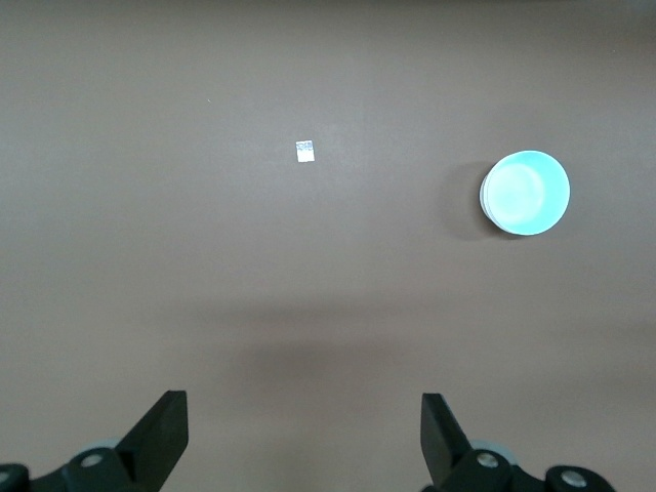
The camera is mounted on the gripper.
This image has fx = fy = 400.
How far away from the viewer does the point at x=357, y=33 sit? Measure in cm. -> 58.8
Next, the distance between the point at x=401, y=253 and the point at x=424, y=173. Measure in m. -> 0.128
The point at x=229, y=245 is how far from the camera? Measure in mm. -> 614
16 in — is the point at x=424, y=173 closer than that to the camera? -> No
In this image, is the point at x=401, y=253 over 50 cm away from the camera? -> Yes
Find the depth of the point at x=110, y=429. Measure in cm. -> 63.8
